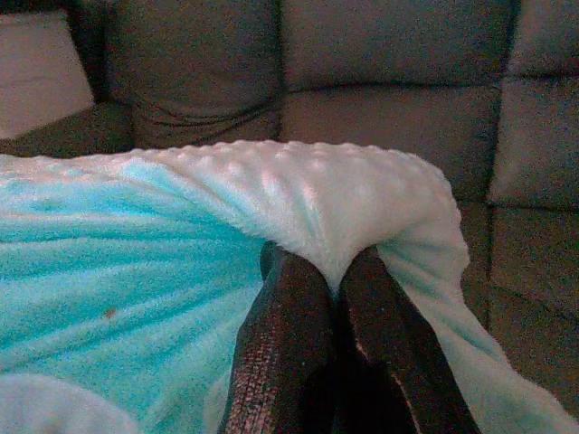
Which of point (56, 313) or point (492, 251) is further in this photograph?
point (492, 251)

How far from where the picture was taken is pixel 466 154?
0.845 metres

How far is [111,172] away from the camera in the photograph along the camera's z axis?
11.7cm

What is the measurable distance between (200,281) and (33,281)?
0.044 metres

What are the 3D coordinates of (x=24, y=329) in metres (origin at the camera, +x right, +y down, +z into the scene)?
(-0.068, 0.030, 0.094)

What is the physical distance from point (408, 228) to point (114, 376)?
0.089m

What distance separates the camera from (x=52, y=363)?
0.301 feet

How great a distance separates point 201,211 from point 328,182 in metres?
0.036

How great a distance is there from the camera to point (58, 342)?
93 millimetres

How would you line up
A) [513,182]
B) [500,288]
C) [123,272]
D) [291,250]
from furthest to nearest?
[513,182] > [500,288] > [123,272] > [291,250]

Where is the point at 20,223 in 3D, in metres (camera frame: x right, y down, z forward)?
(-0.076, 0.003, 0.103)

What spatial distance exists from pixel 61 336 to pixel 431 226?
0.374 ft

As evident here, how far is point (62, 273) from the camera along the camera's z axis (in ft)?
0.330

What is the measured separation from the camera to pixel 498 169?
2.717 feet

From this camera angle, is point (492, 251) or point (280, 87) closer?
point (492, 251)

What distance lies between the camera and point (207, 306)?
0.102 m

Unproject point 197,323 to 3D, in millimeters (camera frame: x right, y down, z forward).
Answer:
(-25, 30, 99)

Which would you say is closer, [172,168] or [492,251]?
[172,168]

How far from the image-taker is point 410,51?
827 mm

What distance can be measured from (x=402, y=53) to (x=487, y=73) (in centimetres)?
18.8

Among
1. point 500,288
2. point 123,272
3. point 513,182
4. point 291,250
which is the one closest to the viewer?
point 291,250

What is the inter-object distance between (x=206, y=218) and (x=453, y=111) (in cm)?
87.2

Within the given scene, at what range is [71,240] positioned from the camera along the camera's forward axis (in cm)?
10.4
